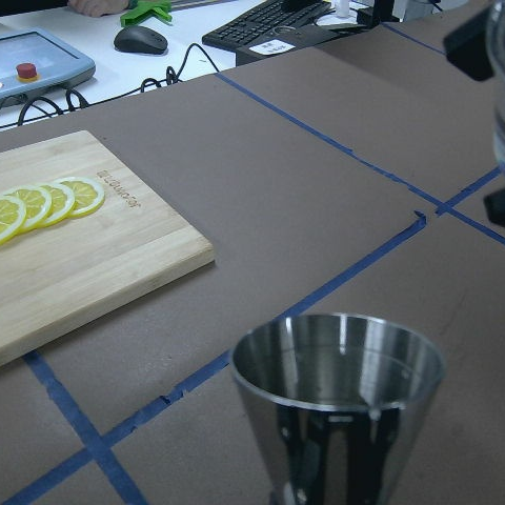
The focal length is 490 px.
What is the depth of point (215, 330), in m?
0.370
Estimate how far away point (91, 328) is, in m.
0.361
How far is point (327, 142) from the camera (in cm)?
60.0
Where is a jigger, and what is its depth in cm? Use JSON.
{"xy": [337, 388], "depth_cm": 14.2}
